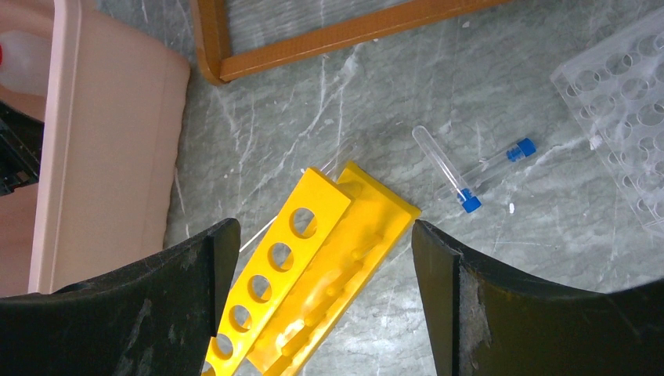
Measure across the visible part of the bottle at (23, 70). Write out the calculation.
Real size ~ 5.8 cm
Edge pixels: (22, 92), (26, 32)
Apparent size = sqrt((26 - 22)**2 + (92 - 32)**2) = 60 px
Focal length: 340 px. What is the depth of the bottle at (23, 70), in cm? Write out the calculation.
Distance = focal length * real size / apparent size = 340 * 5.8 / 60 = 32.9 cm
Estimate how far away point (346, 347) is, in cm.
33.0
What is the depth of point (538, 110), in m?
0.261
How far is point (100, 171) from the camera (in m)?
0.289
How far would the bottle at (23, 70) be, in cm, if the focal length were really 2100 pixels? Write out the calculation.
Distance = focal length * real size / apparent size = 2100 * 5.8 / 60 = 203.0 cm
